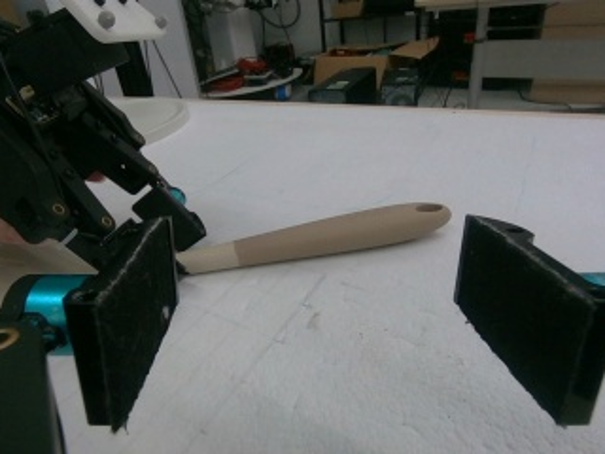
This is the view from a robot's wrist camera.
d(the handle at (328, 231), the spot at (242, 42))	3.35 m
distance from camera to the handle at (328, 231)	0.21 m
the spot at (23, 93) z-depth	0.16 m
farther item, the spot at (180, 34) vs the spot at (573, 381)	the spot at (180, 34)
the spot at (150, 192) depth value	0.22 m
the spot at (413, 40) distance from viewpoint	3.07 m
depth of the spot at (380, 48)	2.96 m
